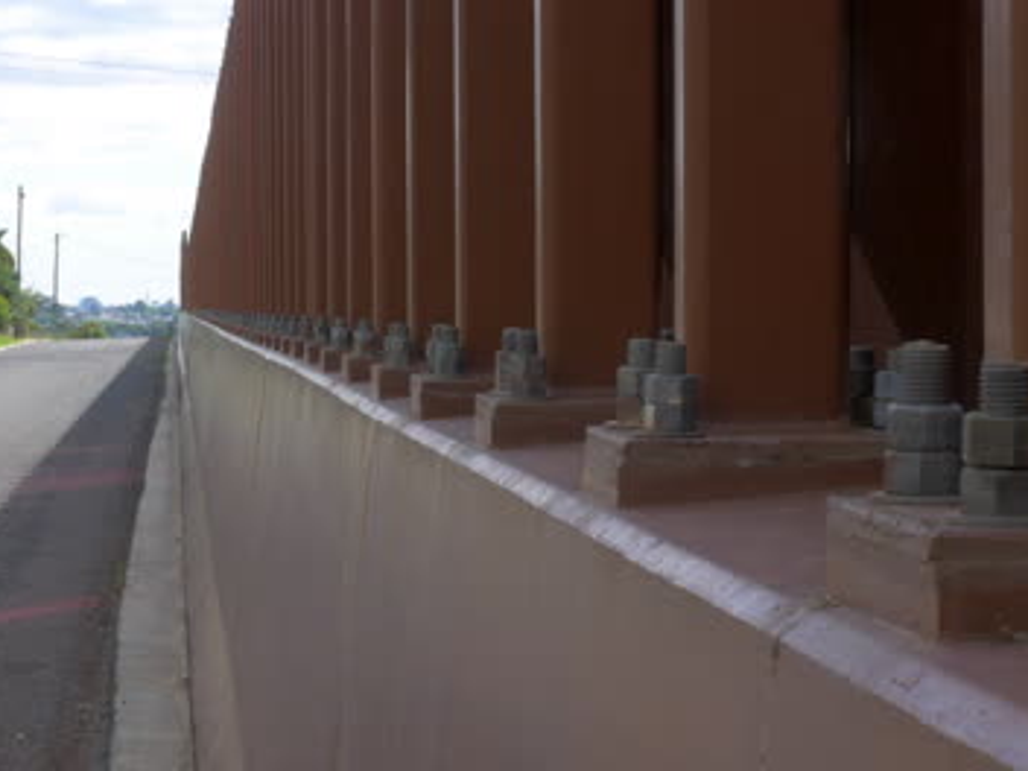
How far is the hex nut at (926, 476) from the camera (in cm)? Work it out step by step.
Endpoints: (882, 473), (959, 476)
Physical span ≈ 5.5 cm
Span in pixels = √((959 − 882)² + (476 − 473)²) = 77 px
Focal length ≈ 1840 px
Depth = focal length × physical span ÷ span in pixels = 1840 × 5.5 ÷ 77 = 131.4 cm
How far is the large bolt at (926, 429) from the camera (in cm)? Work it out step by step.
Endpoints: (926, 340), (920, 500)
Physical span ≈ 11.4 cm
Span in pixels = √((926 − 920)² + (500 − 340)²) = 160 px
Depth = focal length × physical span ÷ span in pixels = 1840 × 11.4 ÷ 160 = 131.1 cm
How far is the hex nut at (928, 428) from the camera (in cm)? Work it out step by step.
Endpoints: (885, 427), (961, 427)
Physical span ≈ 5.4 cm
Span in pixels = 961 − 885 = 76 px
Depth = focal length × physical span ÷ span in pixels = 1840 × 5.4 ÷ 76 = 130.7 cm
